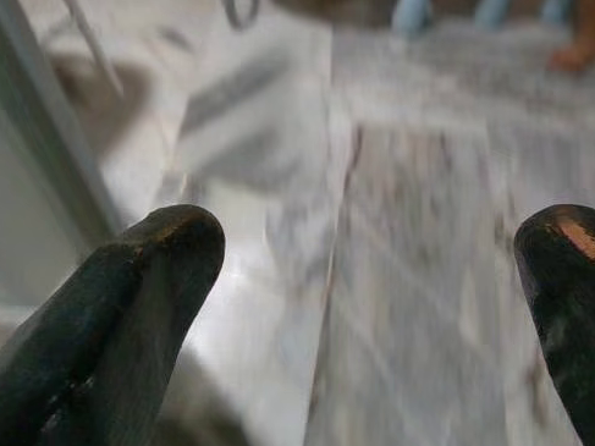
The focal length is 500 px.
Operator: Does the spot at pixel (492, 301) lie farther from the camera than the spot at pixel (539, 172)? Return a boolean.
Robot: false
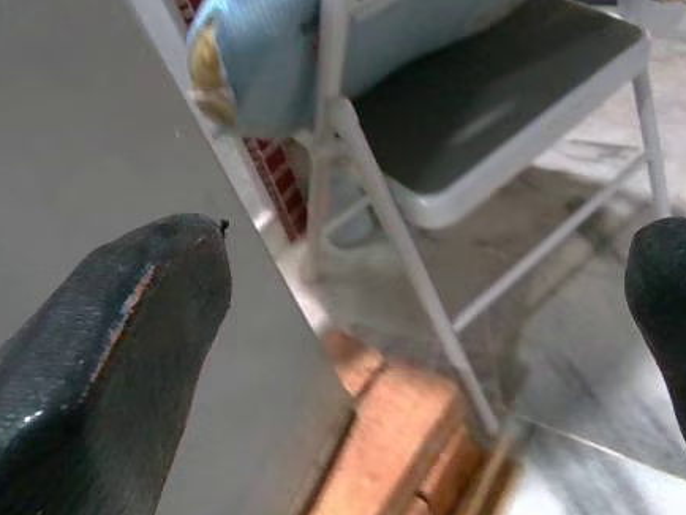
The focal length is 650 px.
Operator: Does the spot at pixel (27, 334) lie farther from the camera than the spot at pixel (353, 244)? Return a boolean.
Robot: false
